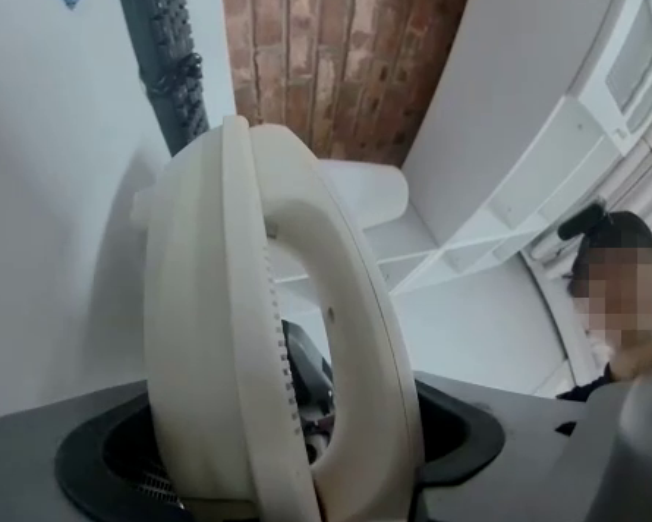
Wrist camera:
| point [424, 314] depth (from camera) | 1135 mm |
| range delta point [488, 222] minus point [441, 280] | -235 mm |
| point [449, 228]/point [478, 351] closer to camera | point [449, 228] |
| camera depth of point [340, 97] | 441 mm |
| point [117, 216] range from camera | 111 mm |
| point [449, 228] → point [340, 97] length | 378 mm |
